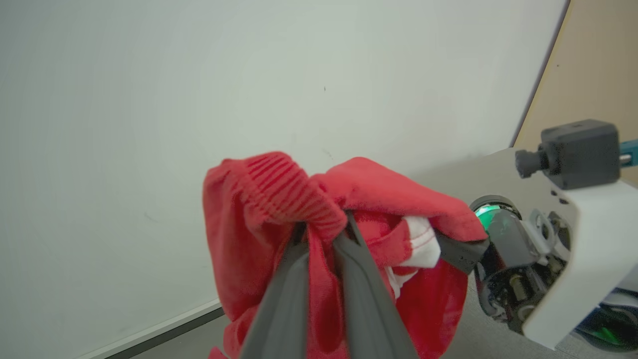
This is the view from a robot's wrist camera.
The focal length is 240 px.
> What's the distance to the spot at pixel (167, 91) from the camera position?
38.2 centimetres.
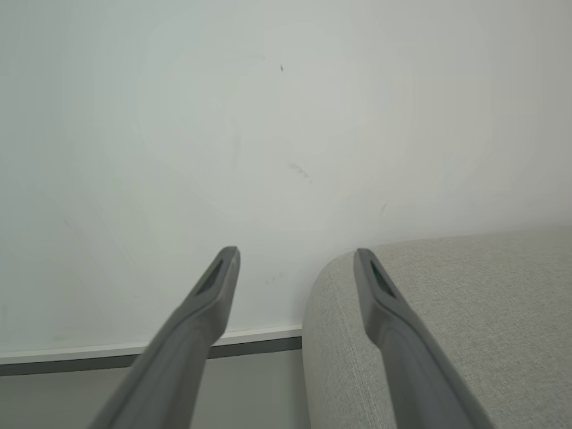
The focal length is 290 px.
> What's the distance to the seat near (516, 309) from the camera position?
26.3 centimetres.
